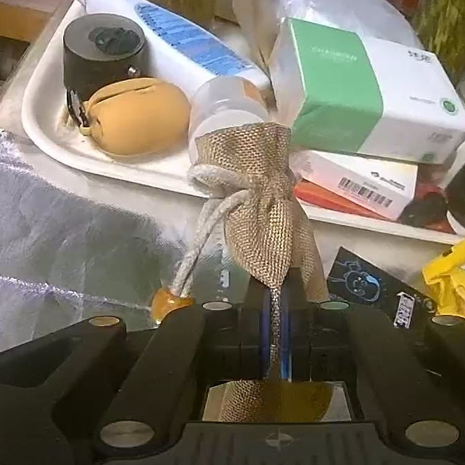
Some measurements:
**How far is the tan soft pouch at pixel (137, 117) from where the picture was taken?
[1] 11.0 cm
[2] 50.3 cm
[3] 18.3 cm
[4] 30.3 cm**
[4]

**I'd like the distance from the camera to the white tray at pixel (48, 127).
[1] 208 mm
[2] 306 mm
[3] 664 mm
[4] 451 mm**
[2]

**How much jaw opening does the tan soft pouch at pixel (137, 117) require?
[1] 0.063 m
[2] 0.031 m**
[1]

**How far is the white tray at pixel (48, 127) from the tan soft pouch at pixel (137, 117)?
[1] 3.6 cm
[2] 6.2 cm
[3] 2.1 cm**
[2]

